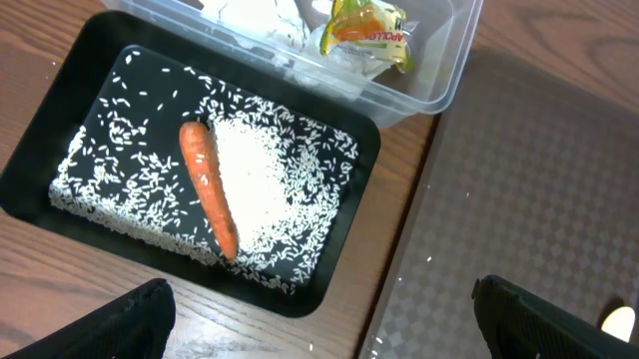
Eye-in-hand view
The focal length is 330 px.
How far must I push the gripper forward so the fingertips line up with the black tray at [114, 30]? Answer in a sentence.
It's 24.6 cm.

What is the distance that the fingertips are from the carrot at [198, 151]? Tell me briefly.
roughly 22.3 cm

For alignment with the black tray, would you move the gripper left or right? Tell me briefly.
Left, no doubt.

